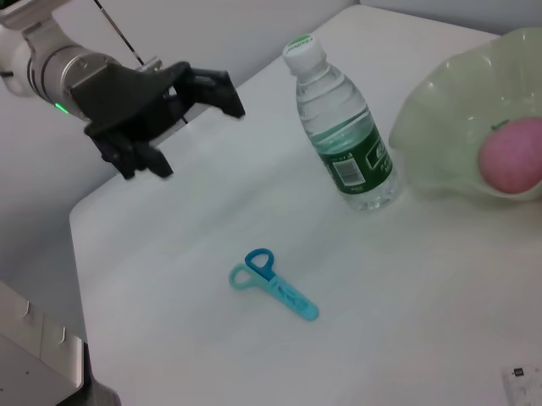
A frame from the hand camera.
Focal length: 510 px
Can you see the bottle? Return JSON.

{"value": true}

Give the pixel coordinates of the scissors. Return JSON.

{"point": [273, 282]}

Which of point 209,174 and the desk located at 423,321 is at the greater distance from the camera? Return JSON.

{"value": "point 209,174"}

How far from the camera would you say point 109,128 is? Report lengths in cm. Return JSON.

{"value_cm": 40.3}

